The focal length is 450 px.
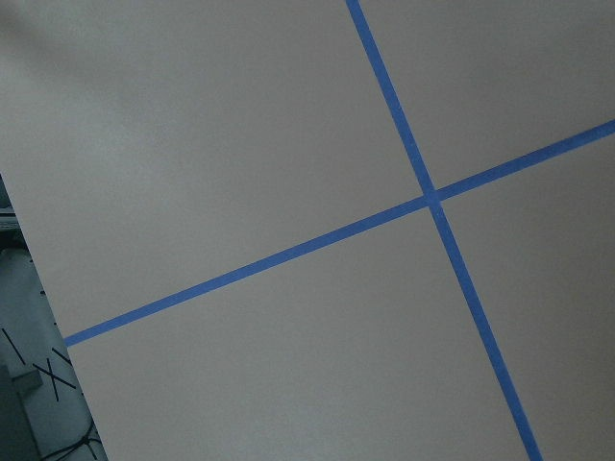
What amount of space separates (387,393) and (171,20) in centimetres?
39.5

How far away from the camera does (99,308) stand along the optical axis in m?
0.452

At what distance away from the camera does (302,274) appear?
406 millimetres

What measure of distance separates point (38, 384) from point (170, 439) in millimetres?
1157

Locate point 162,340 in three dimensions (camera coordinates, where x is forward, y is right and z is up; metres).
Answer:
(0.440, -0.143, -0.106)

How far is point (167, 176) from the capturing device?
42.9 cm

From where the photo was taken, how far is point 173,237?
0.431 m

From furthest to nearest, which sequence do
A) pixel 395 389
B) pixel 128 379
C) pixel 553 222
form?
pixel 128 379 → pixel 395 389 → pixel 553 222

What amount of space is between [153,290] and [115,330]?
6.1 centimetres

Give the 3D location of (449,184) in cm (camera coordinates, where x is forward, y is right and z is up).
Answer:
(37.4, 11.8, 4.0)

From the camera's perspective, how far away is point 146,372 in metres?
0.445

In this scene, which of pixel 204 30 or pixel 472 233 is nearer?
pixel 472 233

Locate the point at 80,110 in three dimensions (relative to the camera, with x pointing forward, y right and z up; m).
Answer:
(0.445, -0.227, 0.122)

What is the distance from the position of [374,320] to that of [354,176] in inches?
5.03

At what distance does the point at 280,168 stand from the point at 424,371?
21.9 cm

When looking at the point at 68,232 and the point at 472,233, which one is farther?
the point at 68,232

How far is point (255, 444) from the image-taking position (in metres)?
0.425

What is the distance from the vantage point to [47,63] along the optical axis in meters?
0.451

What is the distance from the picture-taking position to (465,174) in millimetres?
370

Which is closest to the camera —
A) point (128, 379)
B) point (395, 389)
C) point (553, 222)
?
point (553, 222)

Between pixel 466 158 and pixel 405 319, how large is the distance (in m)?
0.145

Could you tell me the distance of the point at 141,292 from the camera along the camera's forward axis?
1.448 feet

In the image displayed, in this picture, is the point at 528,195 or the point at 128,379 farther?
the point at 128,379
